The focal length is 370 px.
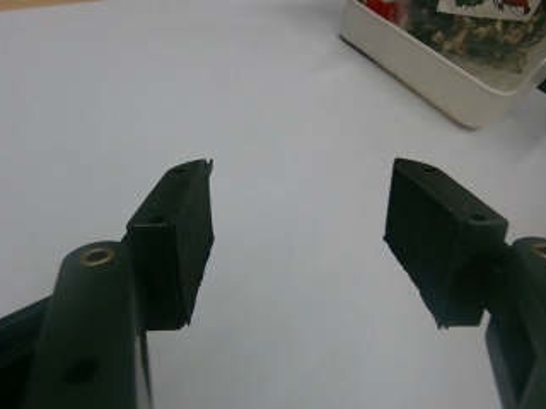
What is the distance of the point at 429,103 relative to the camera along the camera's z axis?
1.350ft

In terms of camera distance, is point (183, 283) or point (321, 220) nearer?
point (183, 283)

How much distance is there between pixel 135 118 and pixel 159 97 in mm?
33

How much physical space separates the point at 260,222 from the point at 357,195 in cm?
8.6

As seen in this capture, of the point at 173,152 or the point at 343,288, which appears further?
the point at 173,152

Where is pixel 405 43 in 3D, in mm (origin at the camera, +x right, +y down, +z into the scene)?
(142, -173, 394)

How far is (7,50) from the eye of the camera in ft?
0.98

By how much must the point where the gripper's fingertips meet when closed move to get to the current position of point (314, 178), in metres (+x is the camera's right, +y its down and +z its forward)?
(0.026, -0.016, 0.180)

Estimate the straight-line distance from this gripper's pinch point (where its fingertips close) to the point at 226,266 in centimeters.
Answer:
12.4

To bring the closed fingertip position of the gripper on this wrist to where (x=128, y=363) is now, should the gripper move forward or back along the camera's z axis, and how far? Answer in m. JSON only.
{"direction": "back", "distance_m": 0.056}

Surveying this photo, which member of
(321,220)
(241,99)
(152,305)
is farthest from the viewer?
(241,99)

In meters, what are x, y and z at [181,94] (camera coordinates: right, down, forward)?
(-0.077, -0.094, 0.315)

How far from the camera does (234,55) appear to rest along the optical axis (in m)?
0.38

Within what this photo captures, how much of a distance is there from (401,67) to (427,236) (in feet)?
1.23

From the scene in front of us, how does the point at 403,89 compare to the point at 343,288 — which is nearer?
the point at 343,288

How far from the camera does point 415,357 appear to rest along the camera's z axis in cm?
21.1

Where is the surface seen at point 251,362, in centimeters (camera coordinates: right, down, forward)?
(-1.1, 8.0, 18.8)

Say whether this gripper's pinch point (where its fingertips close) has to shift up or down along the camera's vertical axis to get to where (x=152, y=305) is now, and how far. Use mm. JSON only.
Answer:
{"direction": "down", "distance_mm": 27}

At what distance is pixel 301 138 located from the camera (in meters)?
0.32

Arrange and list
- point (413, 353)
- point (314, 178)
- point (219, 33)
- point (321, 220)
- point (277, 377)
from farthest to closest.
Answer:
point (219, 33), point (314, 178), point (321, 220), point (413, 353), point (277, 377)

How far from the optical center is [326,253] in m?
0.24

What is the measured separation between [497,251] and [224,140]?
236 millimetres

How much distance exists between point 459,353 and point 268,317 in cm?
11.9

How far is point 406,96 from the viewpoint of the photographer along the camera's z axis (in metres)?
0.41

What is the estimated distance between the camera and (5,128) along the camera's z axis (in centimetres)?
24.7

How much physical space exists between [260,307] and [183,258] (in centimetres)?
13.3

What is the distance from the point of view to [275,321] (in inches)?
8.08
